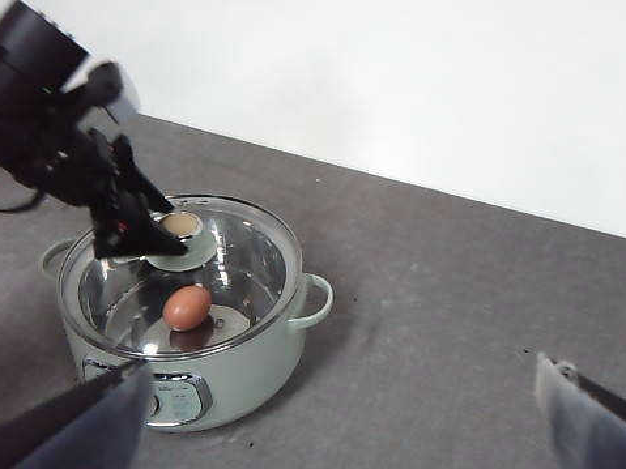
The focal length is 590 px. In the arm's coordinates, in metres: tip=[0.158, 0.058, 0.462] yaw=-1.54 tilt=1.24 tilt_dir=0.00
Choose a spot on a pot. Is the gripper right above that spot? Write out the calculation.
Pot: at (218, 371)
Spot straight below the gripper: below the picture
Gap right in the picture ≈ -0.095 m
Gap up in the picture ≈ 0.260 m
Picture right, in the arm's axes = (cos(yaw), sin(yaw)) = (cos(-1.54), sin(-1.54)) = (0.031, -1.000)
Picture up, in the arm's axes = (-sin(yaw), cos(yaw)) = (1.000, 0.031)
Move = gap right * picture right + gap up * picture up = -0.095 * (0.031, -1.000) + 0.260 * (1.000, 0.031) = (0.257, 0.103) m
Target = tip + move = (0.158, 0.058) + (0.257, 0.103) = (0.415, 0.161) m
Length of the move = sqrt(0.257^2 + 0.103^2) = 0.277 m
Lined up (within 0.02 m)? 0.277 >= 0.02, so no
